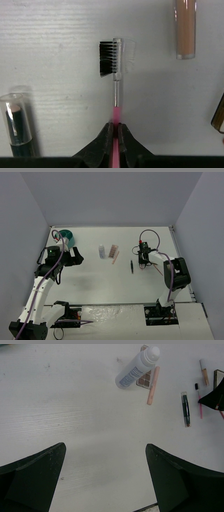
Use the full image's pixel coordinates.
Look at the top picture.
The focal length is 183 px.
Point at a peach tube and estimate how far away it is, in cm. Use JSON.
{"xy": [185, 23], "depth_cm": 11.7}
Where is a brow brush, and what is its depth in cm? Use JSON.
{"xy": [115, 60], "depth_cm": 13.0}
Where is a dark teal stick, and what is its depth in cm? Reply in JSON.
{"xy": [15, 125], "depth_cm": 13.5}
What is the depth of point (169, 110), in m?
0.15
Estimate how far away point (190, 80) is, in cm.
13.9
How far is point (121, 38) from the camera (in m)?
0.13
